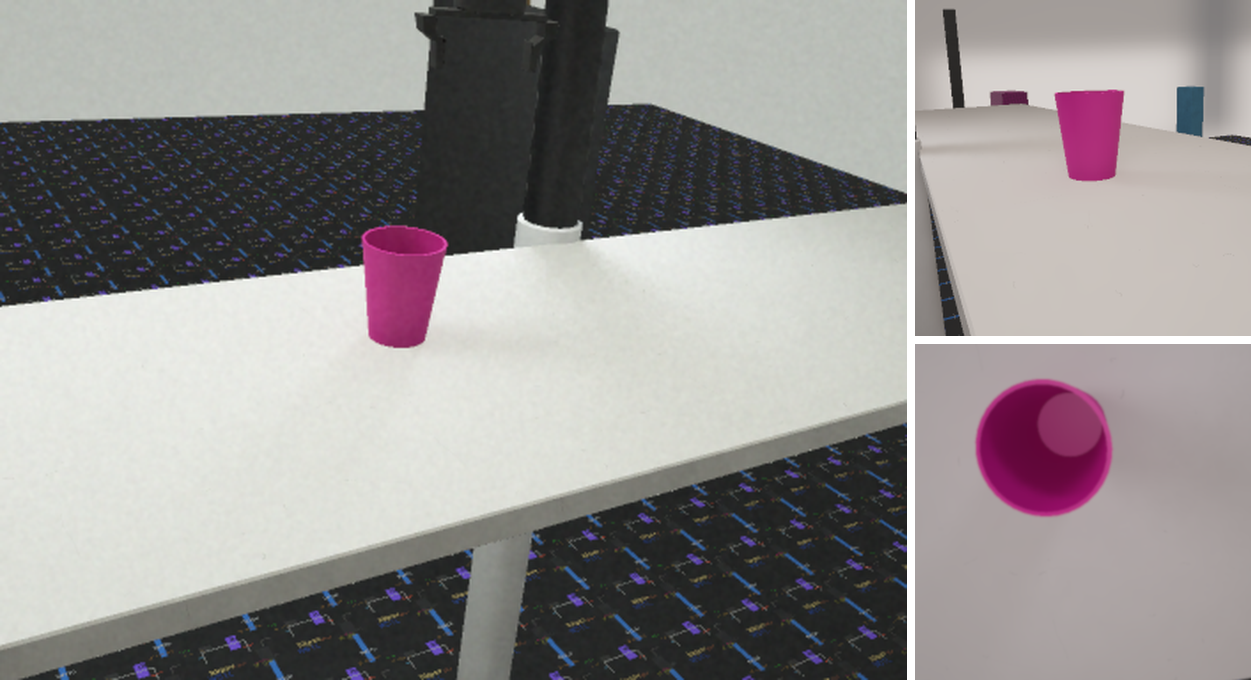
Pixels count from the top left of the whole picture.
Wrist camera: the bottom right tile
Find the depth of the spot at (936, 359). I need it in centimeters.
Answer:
33.8 centimeters.
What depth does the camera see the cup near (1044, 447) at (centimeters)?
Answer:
34.3 centimeters.
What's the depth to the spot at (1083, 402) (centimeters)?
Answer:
33.2 centimeters.
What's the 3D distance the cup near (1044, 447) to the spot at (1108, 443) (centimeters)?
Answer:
11.4 centimeters.
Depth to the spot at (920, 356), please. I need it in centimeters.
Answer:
33.8 centimeters.
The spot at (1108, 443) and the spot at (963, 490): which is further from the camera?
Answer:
The spot at (963, 490).
